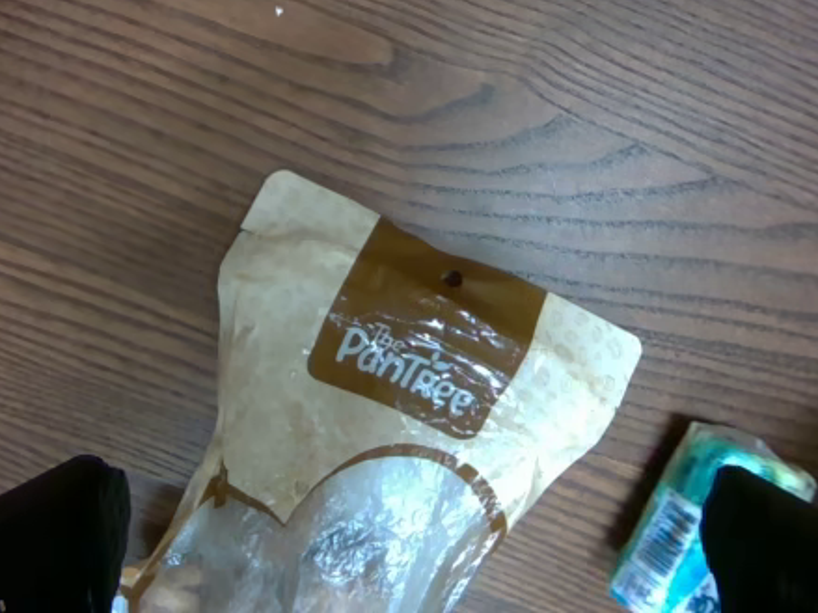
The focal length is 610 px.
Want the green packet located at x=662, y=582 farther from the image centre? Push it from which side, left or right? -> Left
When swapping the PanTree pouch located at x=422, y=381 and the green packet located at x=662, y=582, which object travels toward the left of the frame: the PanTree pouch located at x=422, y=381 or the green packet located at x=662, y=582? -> The green packet
